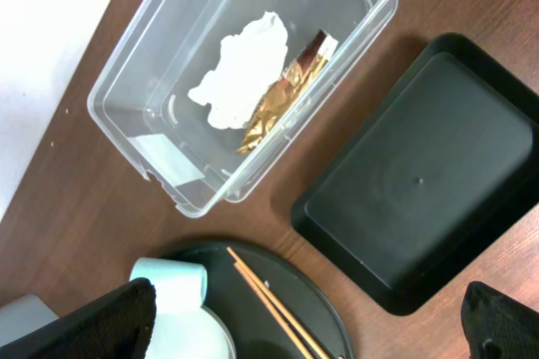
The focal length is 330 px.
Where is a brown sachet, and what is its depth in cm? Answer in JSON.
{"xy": [283, 93], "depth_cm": 37.4}
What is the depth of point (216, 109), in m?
0.392
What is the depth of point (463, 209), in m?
0.377
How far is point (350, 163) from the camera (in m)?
0.400
